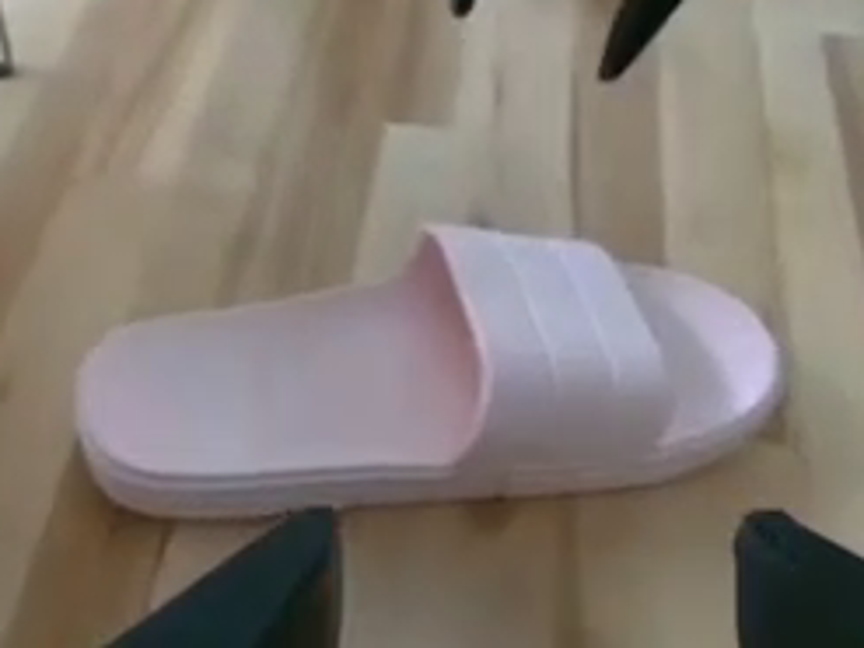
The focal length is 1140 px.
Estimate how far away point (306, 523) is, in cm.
10.4
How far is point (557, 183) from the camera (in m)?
0.529
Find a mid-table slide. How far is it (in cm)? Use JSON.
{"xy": [428, 380], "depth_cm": 41.6}
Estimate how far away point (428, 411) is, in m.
0.406
